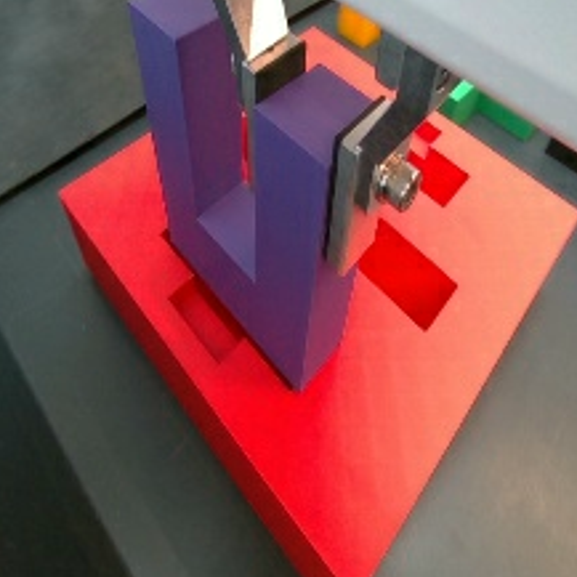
Could you estimate how far the point at (469, 519) is from the camera in m? Reply in plain English. -> From the look of it, the point at (469, 519) is 0.221 metres from the camera.
Could you estimate how far the point at (9, 81) is from the camera in m? Reply in plain English. -> From the look of it, the point at (9, 81) is 0.312 metres from the camera.
Could you estimate how far the point at (22, 370) is from the camera in m? Reply in plain English. -> From the look of it, the point at (22, 370) is 0.249 metres from the camera.
Could you estimate how far the point at (437, 495) is from the camera in m? Reply in plain English. -> From the look of it, the point at (437, 495) is 0.226 metres from the camera.
